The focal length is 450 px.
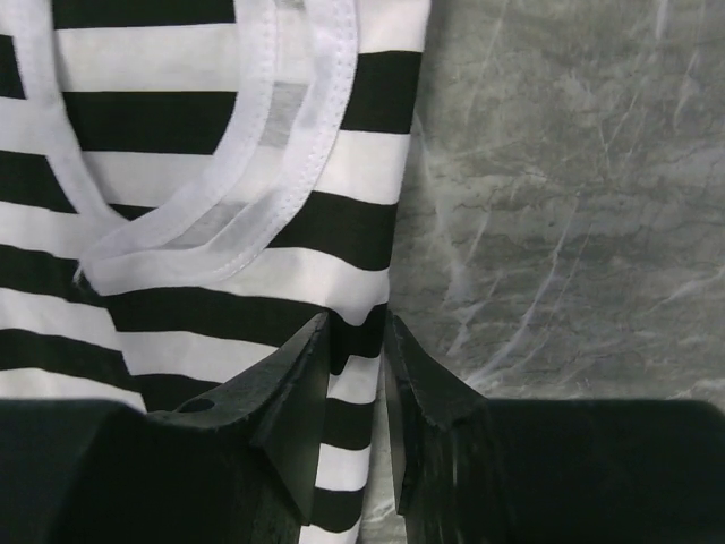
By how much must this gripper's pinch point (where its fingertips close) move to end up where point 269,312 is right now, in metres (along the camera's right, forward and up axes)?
(-0.030, 0.005, 0.004)

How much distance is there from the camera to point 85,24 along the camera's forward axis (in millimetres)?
141

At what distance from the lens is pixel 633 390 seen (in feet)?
0.468

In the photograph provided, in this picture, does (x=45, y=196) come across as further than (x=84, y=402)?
Yes

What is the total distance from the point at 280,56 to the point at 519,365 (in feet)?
0.400

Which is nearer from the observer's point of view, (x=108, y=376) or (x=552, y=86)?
(x=552, y=86)

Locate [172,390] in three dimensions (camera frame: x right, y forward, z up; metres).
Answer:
(-0.076, 0.168, -0.046)

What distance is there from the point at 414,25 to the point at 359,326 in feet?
0.291

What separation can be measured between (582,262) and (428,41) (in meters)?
0.078

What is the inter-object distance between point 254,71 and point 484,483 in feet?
0.423

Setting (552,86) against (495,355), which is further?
(495,355)

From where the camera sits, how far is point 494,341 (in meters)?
0.148

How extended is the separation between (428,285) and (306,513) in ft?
0.247

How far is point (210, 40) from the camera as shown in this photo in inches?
5.24

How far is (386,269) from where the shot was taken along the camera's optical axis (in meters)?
0.139

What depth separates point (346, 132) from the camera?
12.7 cm

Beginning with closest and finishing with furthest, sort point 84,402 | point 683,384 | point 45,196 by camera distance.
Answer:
point 84,402
point 683,384
point 45,196

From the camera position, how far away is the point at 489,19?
0.384 ft

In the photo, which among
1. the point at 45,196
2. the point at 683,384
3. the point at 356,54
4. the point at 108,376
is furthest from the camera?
the point at 108,376

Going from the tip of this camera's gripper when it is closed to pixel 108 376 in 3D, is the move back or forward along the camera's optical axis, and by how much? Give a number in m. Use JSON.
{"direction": "forward", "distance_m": 0.040}

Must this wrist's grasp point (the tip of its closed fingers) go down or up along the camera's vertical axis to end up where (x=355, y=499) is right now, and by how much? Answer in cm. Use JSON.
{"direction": "down", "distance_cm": 7.0}

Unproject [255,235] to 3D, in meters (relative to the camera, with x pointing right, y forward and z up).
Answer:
(-0.038, 0.144, 0.011)

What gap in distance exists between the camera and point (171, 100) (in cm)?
14.3

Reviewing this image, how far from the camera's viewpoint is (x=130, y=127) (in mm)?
150

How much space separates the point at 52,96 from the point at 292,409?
0.460 feet

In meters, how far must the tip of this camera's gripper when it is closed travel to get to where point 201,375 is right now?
0.064

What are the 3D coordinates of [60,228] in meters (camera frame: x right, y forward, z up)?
(-0.117, 0.166, 0.016)
